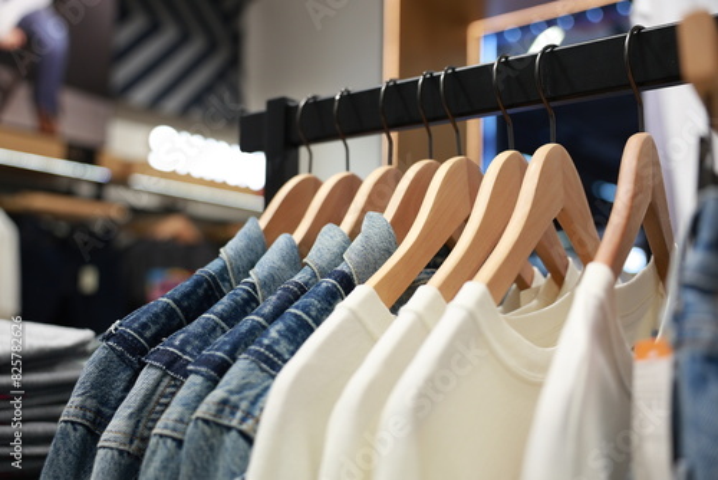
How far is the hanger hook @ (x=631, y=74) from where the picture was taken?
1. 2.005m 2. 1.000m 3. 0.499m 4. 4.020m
2
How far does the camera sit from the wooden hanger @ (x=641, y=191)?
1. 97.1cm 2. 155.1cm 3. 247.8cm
1
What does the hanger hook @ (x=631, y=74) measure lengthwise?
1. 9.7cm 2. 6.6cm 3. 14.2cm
1
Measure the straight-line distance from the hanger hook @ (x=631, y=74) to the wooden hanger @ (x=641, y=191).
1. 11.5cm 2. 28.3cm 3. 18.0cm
1
